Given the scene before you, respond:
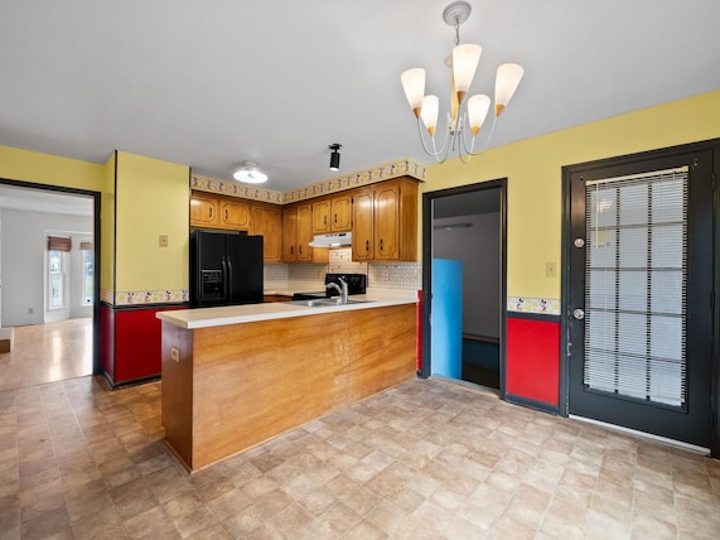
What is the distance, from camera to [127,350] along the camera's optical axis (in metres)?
3.50

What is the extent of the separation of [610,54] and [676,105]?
3.22 ft

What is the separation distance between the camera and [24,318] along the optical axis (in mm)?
6991

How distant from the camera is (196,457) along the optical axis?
2026mm

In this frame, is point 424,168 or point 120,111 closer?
point 120,111

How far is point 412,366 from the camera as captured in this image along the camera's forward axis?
3.82 meters

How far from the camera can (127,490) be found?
186 centimetres

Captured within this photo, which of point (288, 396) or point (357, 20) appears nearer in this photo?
point (357, 20)

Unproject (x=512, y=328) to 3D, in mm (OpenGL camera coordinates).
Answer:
(1449, -556, -3107)

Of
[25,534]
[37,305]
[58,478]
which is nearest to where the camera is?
[25,534]

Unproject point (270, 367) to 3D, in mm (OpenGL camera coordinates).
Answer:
(-641, -702, -2378)

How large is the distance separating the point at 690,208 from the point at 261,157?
374 cm

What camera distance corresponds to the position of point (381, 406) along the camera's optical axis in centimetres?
301

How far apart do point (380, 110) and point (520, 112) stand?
42.6 inches

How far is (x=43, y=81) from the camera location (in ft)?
7.10

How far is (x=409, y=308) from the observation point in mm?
3779

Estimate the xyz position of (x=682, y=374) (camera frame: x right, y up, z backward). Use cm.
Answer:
(231, -74, -232)

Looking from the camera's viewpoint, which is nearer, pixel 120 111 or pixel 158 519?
pixel 158 519

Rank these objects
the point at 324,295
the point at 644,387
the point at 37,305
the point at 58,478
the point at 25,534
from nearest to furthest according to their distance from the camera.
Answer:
the point at 25,534, the point at 58,478, the point at 644,387, the point at 324,295, the point at 37,305

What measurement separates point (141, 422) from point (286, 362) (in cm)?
133

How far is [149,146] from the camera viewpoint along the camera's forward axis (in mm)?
3325

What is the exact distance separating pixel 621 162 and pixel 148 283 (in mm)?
4607

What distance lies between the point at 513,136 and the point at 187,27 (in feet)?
8.57
